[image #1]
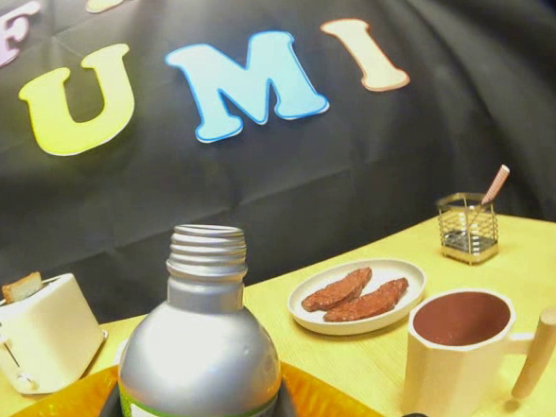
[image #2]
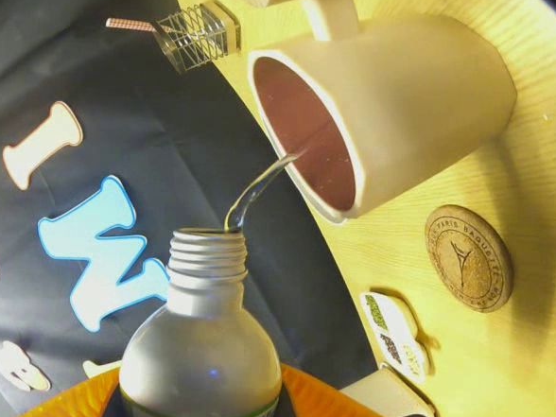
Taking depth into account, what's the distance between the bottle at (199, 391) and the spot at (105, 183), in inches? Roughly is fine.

28

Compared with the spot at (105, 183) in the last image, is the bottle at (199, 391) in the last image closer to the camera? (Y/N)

Y

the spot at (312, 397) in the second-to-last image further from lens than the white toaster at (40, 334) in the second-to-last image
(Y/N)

N

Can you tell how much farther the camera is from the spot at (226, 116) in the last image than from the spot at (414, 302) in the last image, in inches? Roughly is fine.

14

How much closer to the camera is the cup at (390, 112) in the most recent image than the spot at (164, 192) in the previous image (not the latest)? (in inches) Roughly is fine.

22

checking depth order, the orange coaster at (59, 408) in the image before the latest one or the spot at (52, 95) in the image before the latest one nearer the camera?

orange coaster at (59, 408) in the image before the latest one

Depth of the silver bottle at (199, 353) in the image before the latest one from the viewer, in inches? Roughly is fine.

3

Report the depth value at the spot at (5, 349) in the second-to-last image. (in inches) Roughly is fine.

10

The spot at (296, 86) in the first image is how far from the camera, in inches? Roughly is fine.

29

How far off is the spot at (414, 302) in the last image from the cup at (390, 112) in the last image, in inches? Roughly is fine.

12

